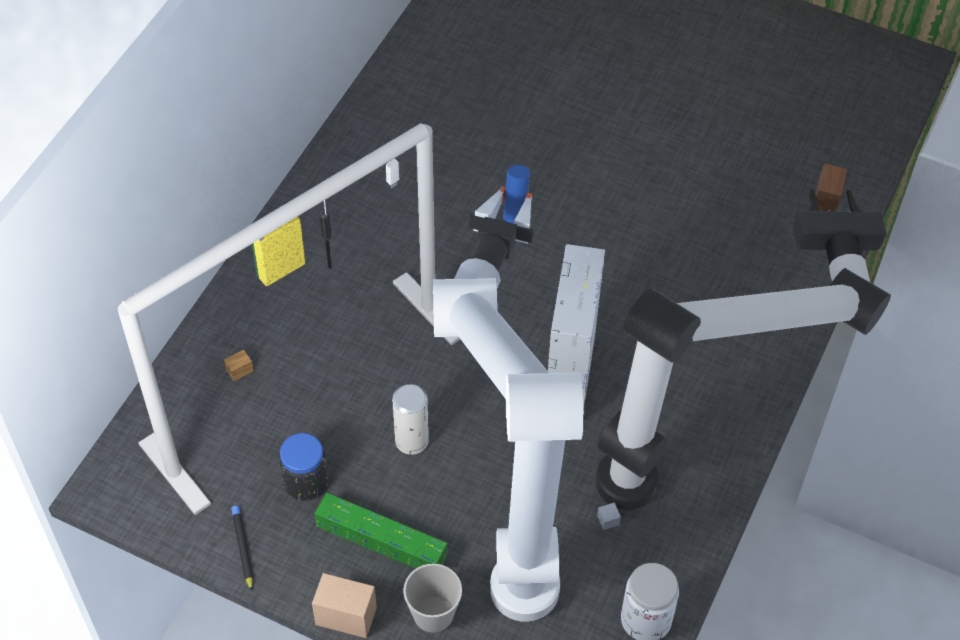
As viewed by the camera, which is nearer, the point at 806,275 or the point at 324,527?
the point at 324,527

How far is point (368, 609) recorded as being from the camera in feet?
7.98

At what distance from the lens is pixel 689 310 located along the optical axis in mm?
2294

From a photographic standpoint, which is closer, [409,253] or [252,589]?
[252,589]

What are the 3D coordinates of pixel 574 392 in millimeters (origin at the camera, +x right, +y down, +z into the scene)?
(110, 84, 1942)

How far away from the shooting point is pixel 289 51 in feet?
9.12

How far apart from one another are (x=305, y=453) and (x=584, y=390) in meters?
0.44

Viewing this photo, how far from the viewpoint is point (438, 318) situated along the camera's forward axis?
7.377 feet

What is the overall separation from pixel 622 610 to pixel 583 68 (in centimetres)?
110.9

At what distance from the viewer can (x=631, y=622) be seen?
2439mm

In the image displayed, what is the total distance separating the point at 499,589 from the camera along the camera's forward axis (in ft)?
8.14

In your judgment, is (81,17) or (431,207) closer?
(431,207)

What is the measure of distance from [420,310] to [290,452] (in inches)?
15.24

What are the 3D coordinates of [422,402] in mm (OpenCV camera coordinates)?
(-88, 126, 2547)

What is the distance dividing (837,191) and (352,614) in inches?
39.54

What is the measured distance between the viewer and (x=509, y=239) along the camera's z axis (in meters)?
2.37

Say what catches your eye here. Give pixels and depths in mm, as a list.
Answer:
- jar (650, 602): 2378 mm

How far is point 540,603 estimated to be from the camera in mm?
2470
